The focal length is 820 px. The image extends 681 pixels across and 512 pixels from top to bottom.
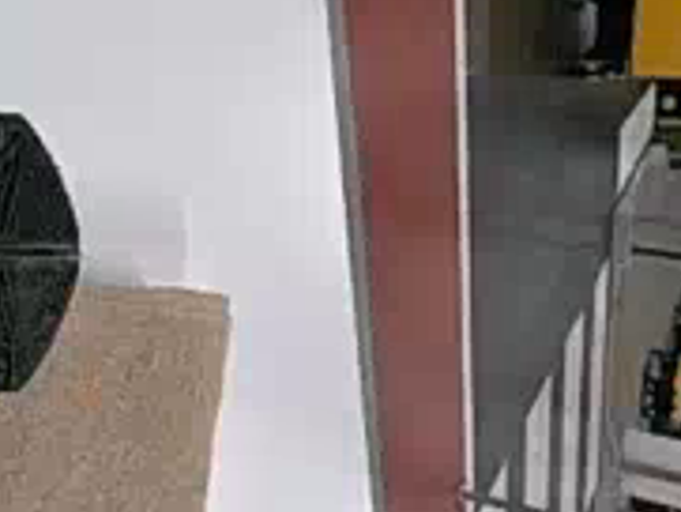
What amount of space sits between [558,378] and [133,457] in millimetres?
5181

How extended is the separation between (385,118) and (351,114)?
0.254m

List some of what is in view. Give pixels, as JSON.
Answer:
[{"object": "towel", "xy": [69, 498]}]

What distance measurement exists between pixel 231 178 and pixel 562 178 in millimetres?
4600

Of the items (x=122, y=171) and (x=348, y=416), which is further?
(x=348, y=416)

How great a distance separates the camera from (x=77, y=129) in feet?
1.078

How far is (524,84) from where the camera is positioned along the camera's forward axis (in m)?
3.919

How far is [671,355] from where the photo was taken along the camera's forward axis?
939.5 centimetres

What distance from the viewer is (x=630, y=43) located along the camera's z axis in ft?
15.019

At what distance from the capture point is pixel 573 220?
16.955 feet

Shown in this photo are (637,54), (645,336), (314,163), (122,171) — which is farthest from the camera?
(645,336)

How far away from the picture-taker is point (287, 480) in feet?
1.678

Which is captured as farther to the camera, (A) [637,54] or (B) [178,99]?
(A) [637,54]

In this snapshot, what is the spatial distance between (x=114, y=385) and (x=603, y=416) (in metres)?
7.053

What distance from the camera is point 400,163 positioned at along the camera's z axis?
2772 mm

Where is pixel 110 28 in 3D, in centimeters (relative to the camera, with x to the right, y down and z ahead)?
(-9.5, -9.4, 33.8)

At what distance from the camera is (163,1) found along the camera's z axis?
14.25 inches

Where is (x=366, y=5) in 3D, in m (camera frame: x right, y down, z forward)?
(0.079, -0.745, 2.420)
